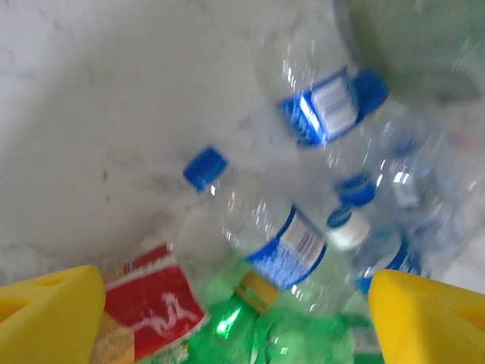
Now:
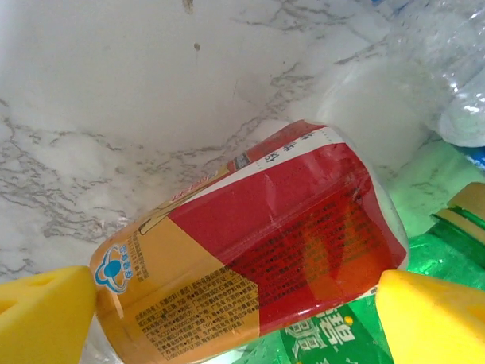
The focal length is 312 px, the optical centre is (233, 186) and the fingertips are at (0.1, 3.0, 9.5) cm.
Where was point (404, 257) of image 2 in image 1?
[202, 317]
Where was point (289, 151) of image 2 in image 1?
[153, 265]
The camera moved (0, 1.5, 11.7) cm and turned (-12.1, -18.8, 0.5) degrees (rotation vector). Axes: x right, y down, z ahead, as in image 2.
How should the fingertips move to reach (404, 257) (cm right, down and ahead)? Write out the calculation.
Same point in image 1: (202, 317)
Lens distortion: small
Corrected for the turn = (202, 317) rotated by (12.1, 18.8, -0.5) degrees = (306, 246)
Disparity in x = 306 − 404 = -98 px
Pixels from centre = 306 − 233 = 73 px
Depth = (focal length × move right − pixels from centre × move ahead) ÷ disparity = (312 × 0 − 73 × 11.7) ÷ (-98) = (0 − 854.1) ÷ (-98) = -854.1 ÷ (-98) = 8.7 cm
Right of the camera = (x − centre x) × depth ÷ focal length = (404 − 233) × 8.7 ÷ 312 = 4.8 cm
Down from the camera = (y − centre y) × depth ÷ focal length = (257 − 186) × 8.7 ÷ 312 = 2.0 cm
Offset = (right, down, depth) − fingertips = (4.8, 2.0, 8.7) − (0.1, 3.0, 9.5) = (4.7, -1.0, -0.8) cm
Between the fingers? maybe
